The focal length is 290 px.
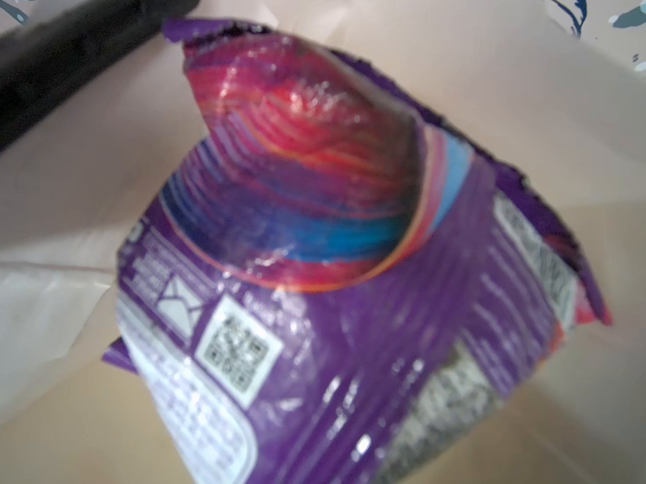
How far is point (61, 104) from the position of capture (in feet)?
0.182

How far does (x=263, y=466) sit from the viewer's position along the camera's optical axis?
50 millimetres

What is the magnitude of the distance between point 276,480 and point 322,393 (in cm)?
1.7

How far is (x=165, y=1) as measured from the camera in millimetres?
66

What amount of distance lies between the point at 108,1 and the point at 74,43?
12 millimetres

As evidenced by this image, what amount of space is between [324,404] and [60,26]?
0.085 metres

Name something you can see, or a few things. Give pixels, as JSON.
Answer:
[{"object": "purple packet", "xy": [335, 251]}]

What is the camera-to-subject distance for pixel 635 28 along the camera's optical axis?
34.3 cm

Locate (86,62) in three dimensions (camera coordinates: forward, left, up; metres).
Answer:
(0.057, 0.050, 0.036)

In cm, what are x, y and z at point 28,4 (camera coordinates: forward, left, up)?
(42.9, 48.1, 36.3)

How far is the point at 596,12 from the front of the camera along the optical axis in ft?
1.124

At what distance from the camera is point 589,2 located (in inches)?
13.29

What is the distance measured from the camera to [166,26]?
0.064 meters

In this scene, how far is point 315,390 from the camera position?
48 millimetres
